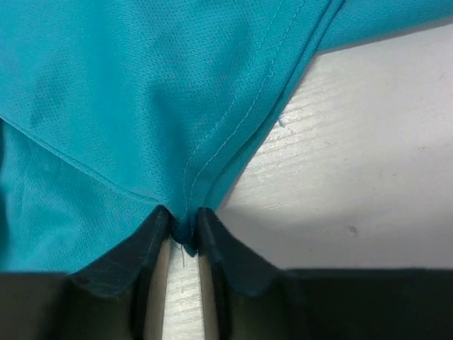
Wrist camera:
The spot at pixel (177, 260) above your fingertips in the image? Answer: no
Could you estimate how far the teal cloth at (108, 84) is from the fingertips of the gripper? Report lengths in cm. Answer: 6.6
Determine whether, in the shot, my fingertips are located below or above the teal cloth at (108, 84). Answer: below
